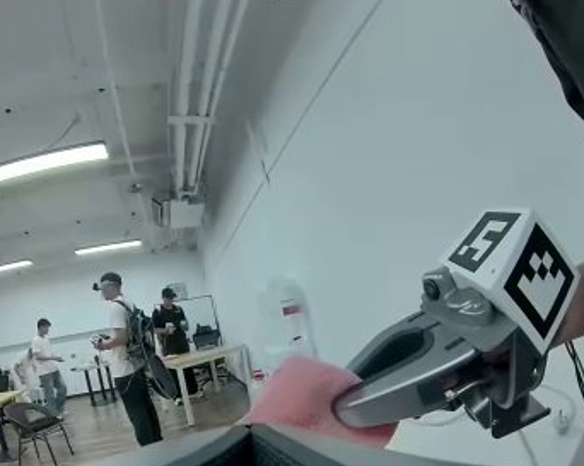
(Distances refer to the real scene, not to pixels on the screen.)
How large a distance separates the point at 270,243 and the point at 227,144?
54.16 inches

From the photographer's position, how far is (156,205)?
3847 mm

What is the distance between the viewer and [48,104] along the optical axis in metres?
1.965

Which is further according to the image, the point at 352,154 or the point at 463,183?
the point at 352,154

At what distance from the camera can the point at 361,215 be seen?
1.281 meters

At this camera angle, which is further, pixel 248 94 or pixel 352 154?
pixel 248 94

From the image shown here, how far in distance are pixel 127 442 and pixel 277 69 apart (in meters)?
3.717

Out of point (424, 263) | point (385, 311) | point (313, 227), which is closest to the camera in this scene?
point (424, 263)

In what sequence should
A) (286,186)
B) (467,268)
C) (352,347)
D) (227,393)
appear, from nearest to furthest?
(467,268), (352,347), (286,186), (227,393)

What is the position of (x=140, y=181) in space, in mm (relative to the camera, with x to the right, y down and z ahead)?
(-2174, -857, 3492)

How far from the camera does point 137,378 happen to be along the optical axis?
1.607m

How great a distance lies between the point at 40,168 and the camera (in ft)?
5.814

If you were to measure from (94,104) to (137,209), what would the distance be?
89.09 inches

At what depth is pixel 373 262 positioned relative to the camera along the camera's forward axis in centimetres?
122.6

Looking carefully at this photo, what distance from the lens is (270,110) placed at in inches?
77.14

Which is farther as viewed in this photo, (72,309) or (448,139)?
(72,309)

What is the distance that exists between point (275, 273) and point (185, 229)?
3376 millimetres

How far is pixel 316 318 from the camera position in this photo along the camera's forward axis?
166.3 centimetres

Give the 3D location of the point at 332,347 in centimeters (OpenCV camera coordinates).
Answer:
(27.3, 70.5, 152.6)

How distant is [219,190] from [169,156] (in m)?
0.786

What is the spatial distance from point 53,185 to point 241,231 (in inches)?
107.02

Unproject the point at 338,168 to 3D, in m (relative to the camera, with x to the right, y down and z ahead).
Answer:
(0.245, -0.340, 1.398)

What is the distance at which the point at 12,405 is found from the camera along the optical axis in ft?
4.004
